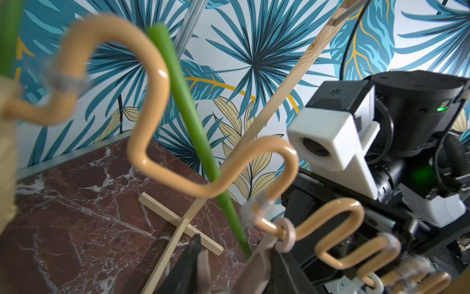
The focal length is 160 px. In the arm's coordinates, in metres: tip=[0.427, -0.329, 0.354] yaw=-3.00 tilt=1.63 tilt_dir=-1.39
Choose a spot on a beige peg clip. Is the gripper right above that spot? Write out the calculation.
Beige peg clip: pixel (254, 264)
Going straight down, the gripper lands at: (234, 239)
Error right in the picture ≈ 0.009 m
Error up in the picture ≈ -0.013 m
Picture right, in the arm's axes = (cos(yaw), sin(yaw)) = (cos(-3.00), sin(-3.00)) = (-0.990, -0.141)
Picture up, in the arm's axes = (-sin(yaw), cos(yaw)) = (0.141, -0.990)
Move = error right × picture right + error up × picture up = 0.009 × (-0.990, -0.141) + (-0.013) × (0.141, -0.990) = (-0.011, 0.012) m
Target = tip + move = (0.427, -0.329) + (-0.011, 0.012) = (0.416, -0.317) m
Distance to move = √((-0.011)² + 0.012²) = 0.016 m
Lined up (within 0.02 m)? 0.016 < 0.02, so yes
